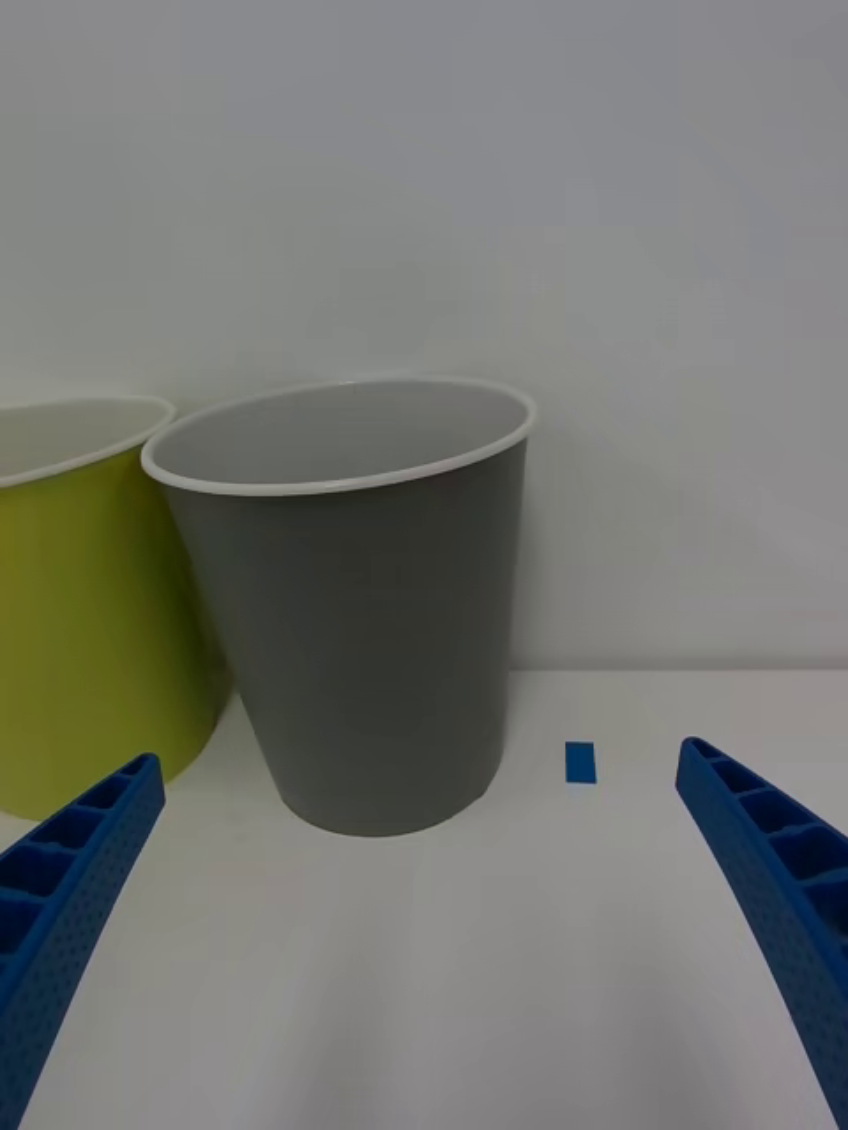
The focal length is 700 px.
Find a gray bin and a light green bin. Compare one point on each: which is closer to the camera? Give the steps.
Gray bin: pixel (380, 652), depth ≈ 34.1 cm
Light green bin: pixel (87, 618), depth ≈ 38.2 cm
Compare the depths: 34.1 < 38.2
Closer: gray bin
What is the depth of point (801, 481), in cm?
46.3
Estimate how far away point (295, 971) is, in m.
0.338
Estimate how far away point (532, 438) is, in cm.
47.4
